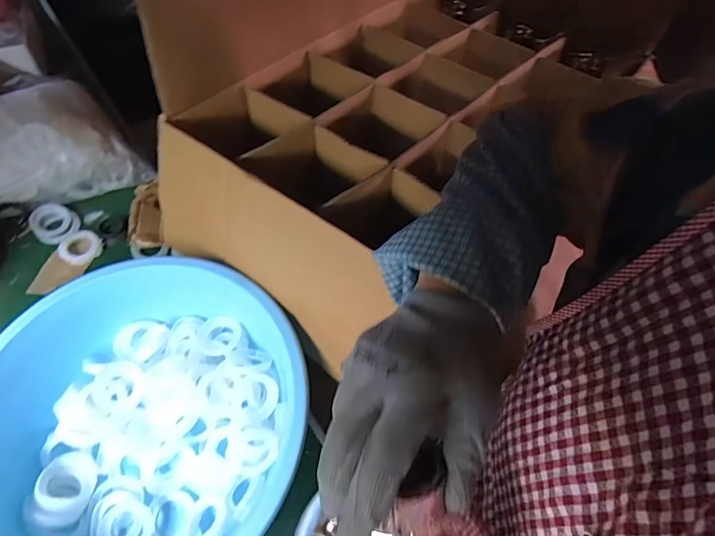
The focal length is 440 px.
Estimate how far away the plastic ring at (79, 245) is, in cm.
74.3
